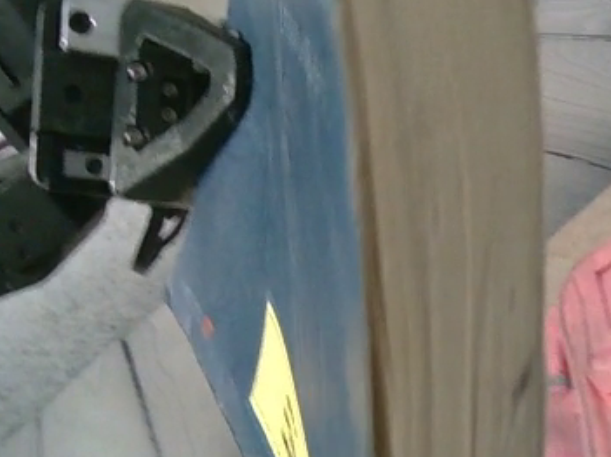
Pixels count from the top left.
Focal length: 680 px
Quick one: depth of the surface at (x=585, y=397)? Looking through the camera, the surface at (x=585, y=397) is about 42.0 centimeters away.
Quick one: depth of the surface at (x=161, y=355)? Looking through the camera, the surface at (x=161, y=355) is about 78.2 centimeters away.
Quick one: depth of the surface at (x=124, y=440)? Looking through the camera, the surface at (x=124, y=440) is about 79.1 centimeters away.
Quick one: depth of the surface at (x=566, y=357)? Looking through the camera, the surface at (x=566, y=357) is about 48.3 centimeters away.
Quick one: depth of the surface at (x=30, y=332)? Looking through the camera, the surface at (x=30, y=332) is about 74.8 centimeters away.
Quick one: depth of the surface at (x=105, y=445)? Looking through the camera, the surface at (x=105, y=445) is about 78.9 centimeters away.
